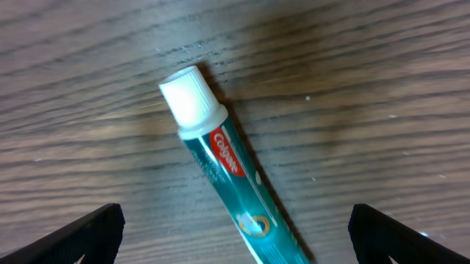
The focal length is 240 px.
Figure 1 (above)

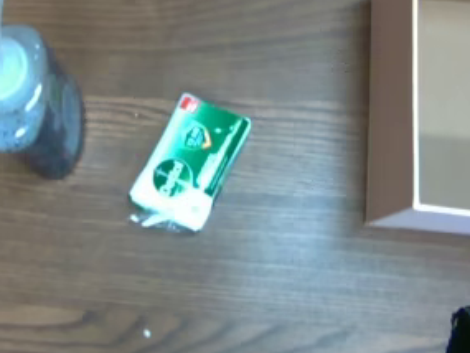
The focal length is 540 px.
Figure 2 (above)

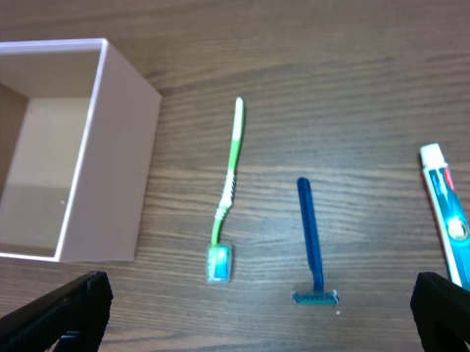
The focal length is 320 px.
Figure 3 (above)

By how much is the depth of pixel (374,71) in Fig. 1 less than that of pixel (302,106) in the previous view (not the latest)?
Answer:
31.7 cm
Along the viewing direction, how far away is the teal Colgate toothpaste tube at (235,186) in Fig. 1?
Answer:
10.1 cm
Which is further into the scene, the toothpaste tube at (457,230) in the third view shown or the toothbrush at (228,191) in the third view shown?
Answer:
The toothbrush
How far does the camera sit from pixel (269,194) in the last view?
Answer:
31.5 cm
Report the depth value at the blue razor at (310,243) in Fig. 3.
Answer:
28.9 cm
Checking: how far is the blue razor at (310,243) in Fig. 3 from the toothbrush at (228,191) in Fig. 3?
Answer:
9.4 cm
